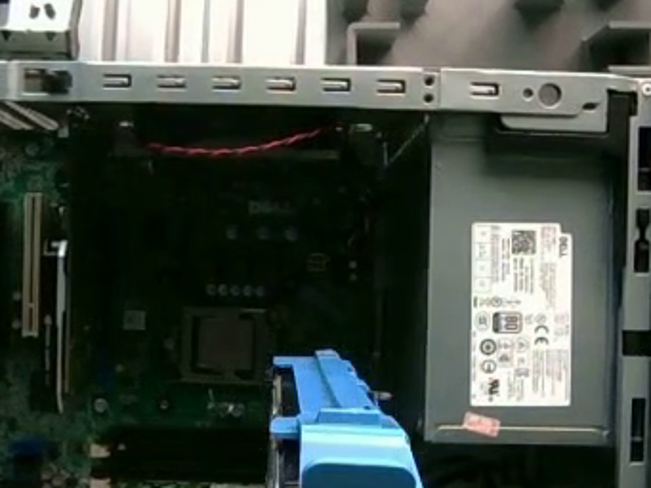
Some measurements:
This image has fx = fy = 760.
Please tell me how long the white sticker at (522, 260) is.
Answer:
Approx. 7.7 centimeters.
Before I do anything, I need to know how wide the white sticker at (522, 260) is.
Answer:
Approx. 4.1 centimeters.
